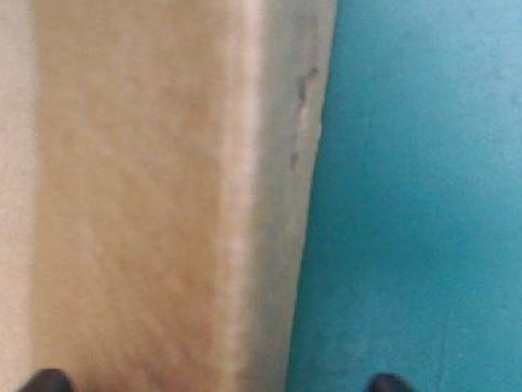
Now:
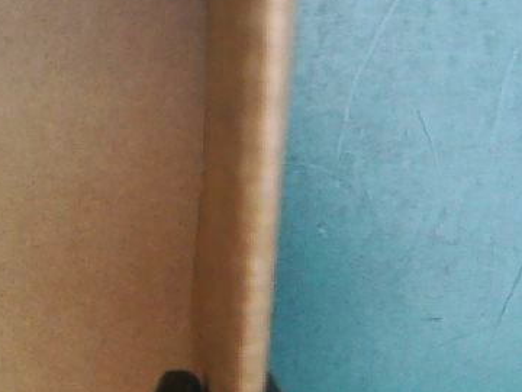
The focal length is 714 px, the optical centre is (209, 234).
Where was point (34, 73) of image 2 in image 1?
out of view
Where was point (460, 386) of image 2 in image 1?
out of view
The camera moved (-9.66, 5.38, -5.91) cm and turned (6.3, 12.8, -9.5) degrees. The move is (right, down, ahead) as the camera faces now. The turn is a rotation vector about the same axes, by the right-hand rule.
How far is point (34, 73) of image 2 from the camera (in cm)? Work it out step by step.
Same point in image 1: out of view, so can't triangulate
Depth by eye ≈ 17.1 cm
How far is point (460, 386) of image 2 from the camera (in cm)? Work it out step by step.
Same point in image 1: out of view, so can't triangulate
Depth by eye ≈ 24.3 cm
